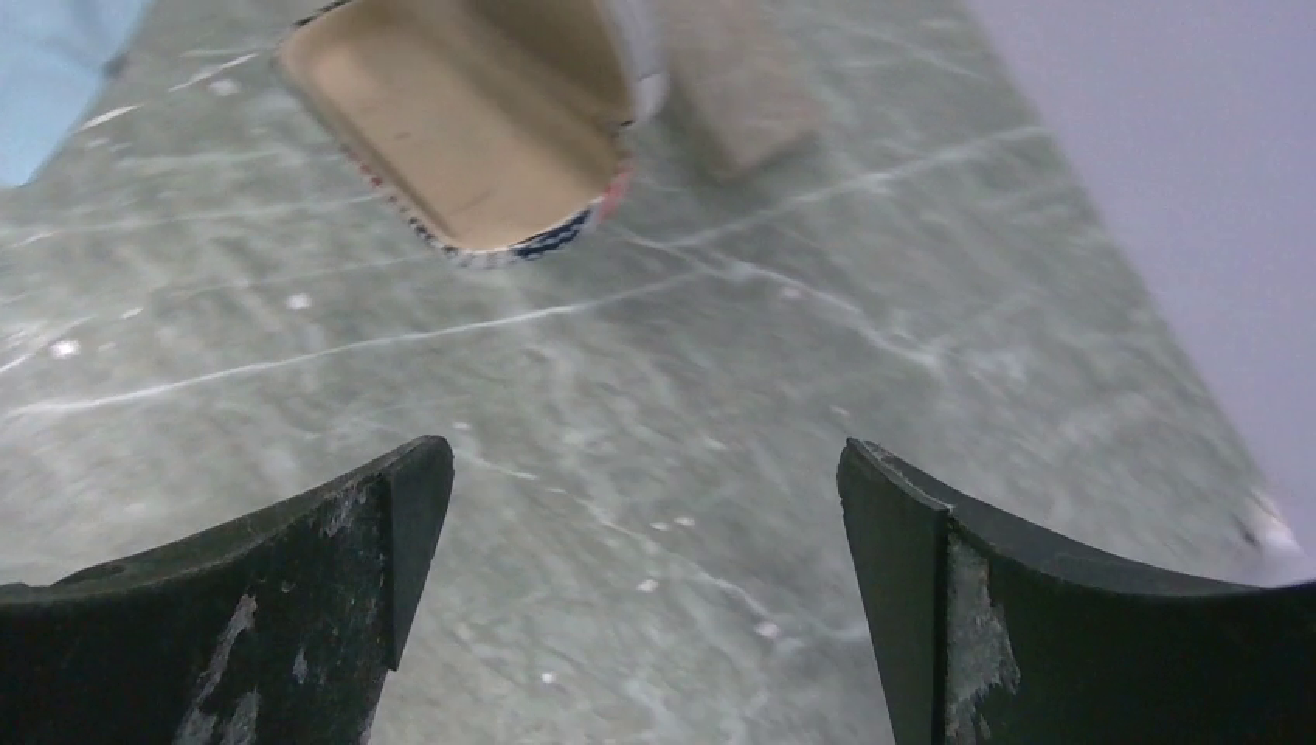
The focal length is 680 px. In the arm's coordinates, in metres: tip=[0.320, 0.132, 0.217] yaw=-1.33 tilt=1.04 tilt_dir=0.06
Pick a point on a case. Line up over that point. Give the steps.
Case: at (477, 97)
Where the gripper would land: (544, 462)
Error right in the picture ~ -0.040 m
Error up in the picture ~ 0.121 m
Picture right, in the arm's axes = (cos(yaw), sin(yaw)) = (cos(-1.33), sin(-1.33)) = (0.238, -0.971)
Picture up, in the arm's axes = (-sin(yaw), cos(yaw)) = (0.971, 0.238)
Move = error right * picture right + error up * picture up = -0.040 * (0.238, -0.971) + 0.121 * (0.971, 0.238) = (0.108, 0.068) m
Target = tip + move = (0.320, 0.132) + (0.108, 0.068) = (0.428, 0.200) m
Distance to move = sqrt(0.108**2 + 0.068**2) = 0.128 m
Lined up before the move (within 0.02 m)? 0.128 >= 0.02, so no
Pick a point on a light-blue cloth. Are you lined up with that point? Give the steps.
Light-blue cloth: at (65, 38)
Where the gripper would land: (544, 462)
Error right in the picture ~ -0.226 m
Error up in the picture ~ 0.195 m
Picture right, in the arm's axes = (cos(yaw), sin(yaw)) = (cos(-1.33), sin(-1.33)) = (0.238, -0.971)
Picture up, in the arm's axes = (-sin(yaw), cos(yaw)) = (0.971, 0.238)
Move = error right * picture right + error up * picture up = -0.226 * (0.238, -0.971) + 0.195 * (0.971, 0.238) = (0.136, 0.266) m
Target = tip + move = (0.320, 0.132) + (0.136, 0.266) = (0.456, 0.398) m
Distance to move = sqrt(0.136**2 + 0.266**2) = 0.299 m
Lined up (within 0.02 m)? 0.299 >= 0.02, so no
